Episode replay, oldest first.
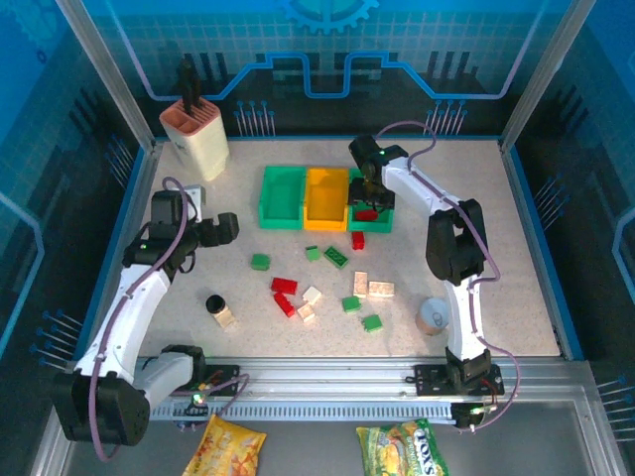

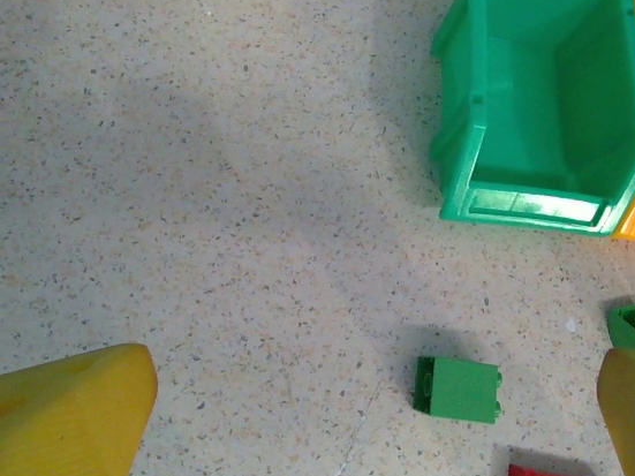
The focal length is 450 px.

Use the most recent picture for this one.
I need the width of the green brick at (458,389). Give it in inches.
1.2 inches
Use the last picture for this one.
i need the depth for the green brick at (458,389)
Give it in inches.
9.8 inches
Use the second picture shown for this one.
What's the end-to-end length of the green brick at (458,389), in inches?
1.9 inches
